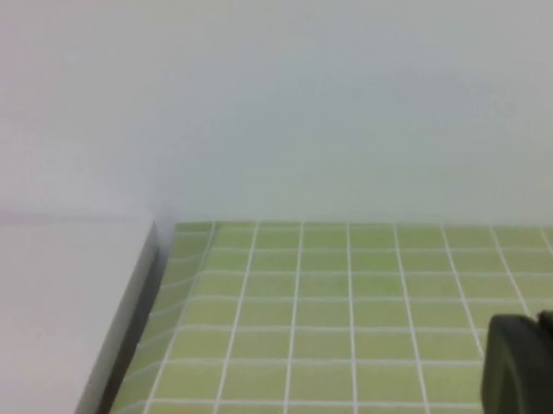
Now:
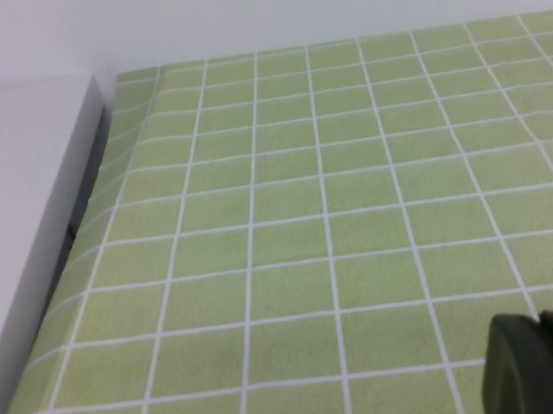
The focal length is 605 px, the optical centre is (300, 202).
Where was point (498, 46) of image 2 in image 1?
[521, 253]
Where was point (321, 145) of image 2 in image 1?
[354, 328]
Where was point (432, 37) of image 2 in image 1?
[462, 233]
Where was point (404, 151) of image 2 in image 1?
[429, 348]
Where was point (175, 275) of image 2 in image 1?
out of view
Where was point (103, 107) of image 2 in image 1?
[157, 248]
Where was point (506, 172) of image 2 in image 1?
hidden
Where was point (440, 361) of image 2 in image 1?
out of view
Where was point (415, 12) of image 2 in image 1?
[448, 209]
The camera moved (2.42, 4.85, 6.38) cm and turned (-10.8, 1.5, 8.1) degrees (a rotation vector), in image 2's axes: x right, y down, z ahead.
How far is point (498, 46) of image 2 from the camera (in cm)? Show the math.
In image 1: (521, 253)
Lens distortion: small
With the camera's turn undone = (521, 253) rotated by (10.8, -1.5, -8.1) degrees = (502, 108)
Parallax in y = 108 - 46 = 62 px
Pixels from centre = 108 - 202 = -94 px
Depth = (focal length * move down - pixels from centre * move ahead) / parallax = (605 * 4.85 - (-94) * 6.38) / 62 = (2934.25 - (-599.72)) / 62 = 3533.97 / 62 = 57.0 cm
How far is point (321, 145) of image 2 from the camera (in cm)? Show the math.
In image 1: (354, 328)
Lens distortion: small
With the camera's turn undone = (354, 328) rotated by (10.8, -1.5, -8.1) degrees = (346, 205)
Parallax in y = 205 - 145 = 60 px
Pixels from centre = 205 - 202 = 3 px
Depth = (focal length * move down - pixels from centre * move ahead) / parallax = (605 * 4.85 - 3 * 6.38) / 60 = (2934.25 - 19.14) / 60 = 2915.11 / 60 = 48.6 cm
